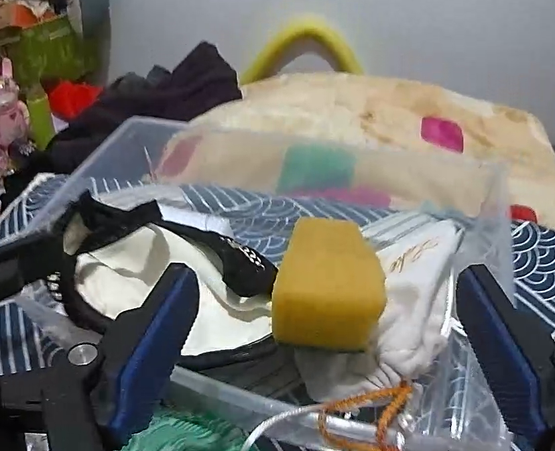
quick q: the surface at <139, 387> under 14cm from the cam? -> yes
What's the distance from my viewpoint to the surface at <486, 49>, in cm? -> 129.8cm
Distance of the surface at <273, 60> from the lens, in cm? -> 153.5cm
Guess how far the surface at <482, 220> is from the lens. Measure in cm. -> 21.5cm
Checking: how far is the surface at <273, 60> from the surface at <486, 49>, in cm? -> 83.1cm
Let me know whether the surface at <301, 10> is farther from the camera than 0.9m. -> yes
